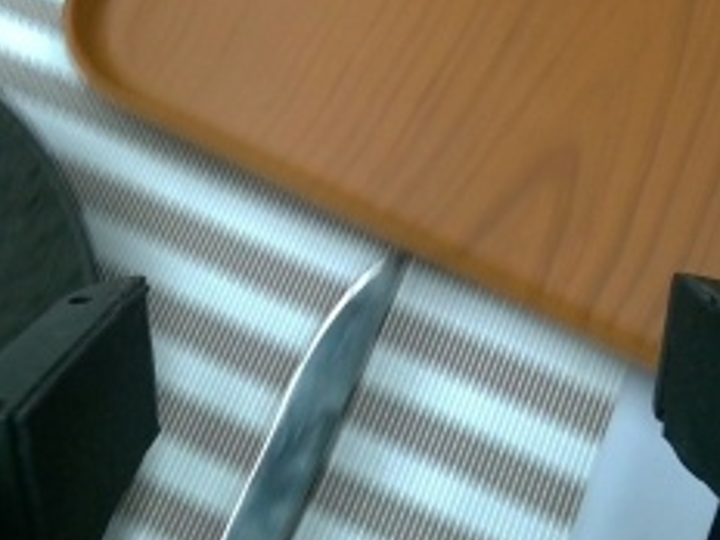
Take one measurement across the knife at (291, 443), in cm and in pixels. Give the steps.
Physical span: about 1.5 cm
Opposite edges: (272, 435), (326, 459)
Span in the image = sqrt((326 - 272)^2 + (459 - 435)^2) = 59 px
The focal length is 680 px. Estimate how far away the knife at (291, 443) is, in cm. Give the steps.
Distance from the camera = focal length * physical span / span in the image = 680 * 1.5 / 59 = 17.3 cm
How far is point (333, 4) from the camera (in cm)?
20.9
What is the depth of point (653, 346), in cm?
17.6
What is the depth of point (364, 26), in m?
0.206
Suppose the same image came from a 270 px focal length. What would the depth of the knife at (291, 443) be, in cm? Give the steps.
Distance from the camera = focal length * physical span / span in the image = 270 * 1.5 / 59 = 6.9 cm
